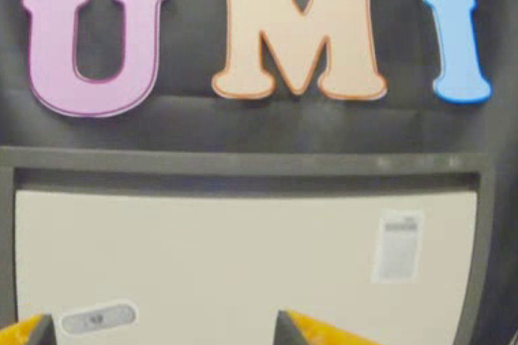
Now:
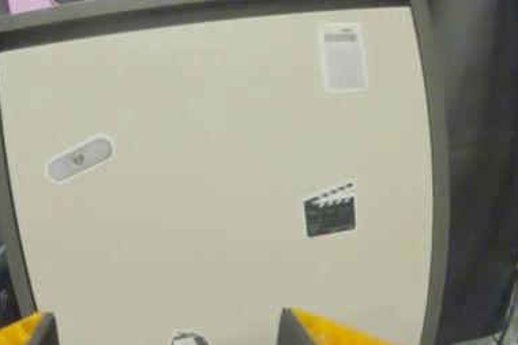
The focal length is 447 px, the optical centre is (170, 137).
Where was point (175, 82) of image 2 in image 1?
[218, 263]
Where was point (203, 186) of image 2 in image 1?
out of view
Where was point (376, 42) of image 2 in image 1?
[435, 231]
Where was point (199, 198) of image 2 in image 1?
out of view
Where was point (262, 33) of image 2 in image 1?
[324, 215]
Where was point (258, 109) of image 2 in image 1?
[301, 296]
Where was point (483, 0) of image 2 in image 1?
out of view
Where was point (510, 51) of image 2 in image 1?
out of view
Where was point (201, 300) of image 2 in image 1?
out of view
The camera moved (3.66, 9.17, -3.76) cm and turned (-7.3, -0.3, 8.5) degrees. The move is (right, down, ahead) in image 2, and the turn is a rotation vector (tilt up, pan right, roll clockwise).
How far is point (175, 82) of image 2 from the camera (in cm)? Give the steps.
In image 1: (218, 263)
Lens distortion: too large to triangulate
Estimated depth ≈ 30.4 cm
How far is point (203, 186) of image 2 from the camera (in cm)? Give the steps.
In image 1: out of view, so can't triangulate
Estimated depth ≈ 31.2 cm
